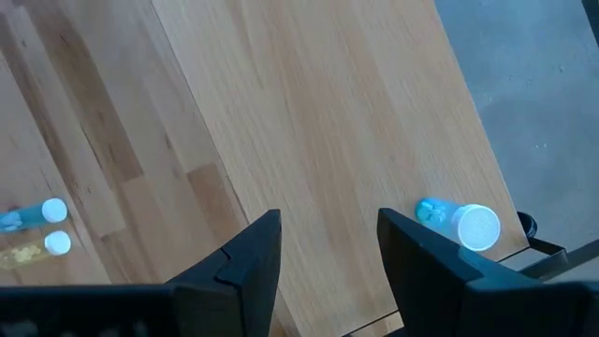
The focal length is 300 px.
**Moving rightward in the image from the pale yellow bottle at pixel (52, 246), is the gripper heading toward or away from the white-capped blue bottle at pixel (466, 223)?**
Toward.

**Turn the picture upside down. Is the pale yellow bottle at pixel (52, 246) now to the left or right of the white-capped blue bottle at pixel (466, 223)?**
Right.

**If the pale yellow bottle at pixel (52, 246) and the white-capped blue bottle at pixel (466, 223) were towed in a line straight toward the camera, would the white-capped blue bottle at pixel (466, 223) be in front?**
Yes.

